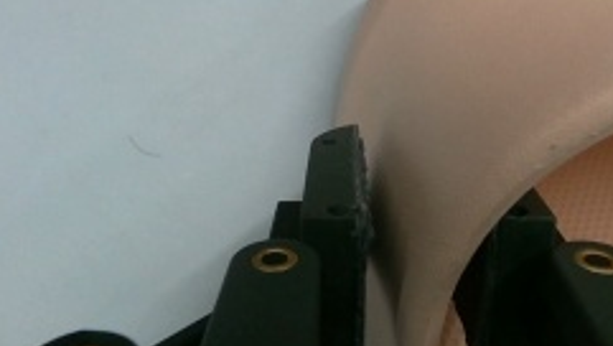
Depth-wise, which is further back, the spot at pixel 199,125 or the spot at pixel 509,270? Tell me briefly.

The spot at pixel 199,125.

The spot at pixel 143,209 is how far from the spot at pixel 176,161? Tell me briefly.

About 1.6 centimeters.

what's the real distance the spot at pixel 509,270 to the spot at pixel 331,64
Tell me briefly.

Best guess: 10.6 centimeters.

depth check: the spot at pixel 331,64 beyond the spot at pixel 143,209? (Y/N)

Y.

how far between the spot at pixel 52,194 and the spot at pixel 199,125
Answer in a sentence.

I'd say 4.1 centimeters.

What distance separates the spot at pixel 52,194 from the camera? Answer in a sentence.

That's 14.8 centimeters.

